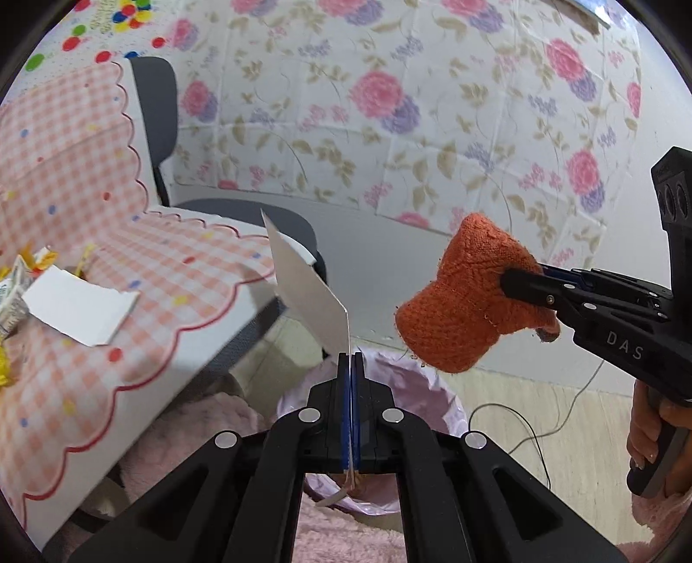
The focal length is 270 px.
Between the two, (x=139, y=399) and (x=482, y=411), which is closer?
(x=139, y=399)

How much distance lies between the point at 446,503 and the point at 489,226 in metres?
0.164

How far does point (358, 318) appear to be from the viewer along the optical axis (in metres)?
0.796

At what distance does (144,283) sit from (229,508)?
27.2 centimetres

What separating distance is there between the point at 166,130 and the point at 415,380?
0.663 metres

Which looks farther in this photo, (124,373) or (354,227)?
(354,227)

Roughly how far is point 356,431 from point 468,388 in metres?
0.802

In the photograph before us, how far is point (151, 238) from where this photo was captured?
0.310 metres

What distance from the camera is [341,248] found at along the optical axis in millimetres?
671

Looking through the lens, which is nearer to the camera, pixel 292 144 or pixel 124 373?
pixel 124 373

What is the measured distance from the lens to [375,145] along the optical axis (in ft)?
1.642

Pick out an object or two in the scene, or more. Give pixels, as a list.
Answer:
- white card [80,308]

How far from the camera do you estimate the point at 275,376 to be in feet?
2.287

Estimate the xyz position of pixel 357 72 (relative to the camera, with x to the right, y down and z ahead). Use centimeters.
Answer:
(2.0, -46.0, 41.0)

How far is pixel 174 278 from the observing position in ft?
0.791

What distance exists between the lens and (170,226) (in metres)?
0.339

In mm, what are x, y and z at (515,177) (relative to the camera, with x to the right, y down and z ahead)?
(360, -252, 452)

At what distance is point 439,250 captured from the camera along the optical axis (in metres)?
0.602
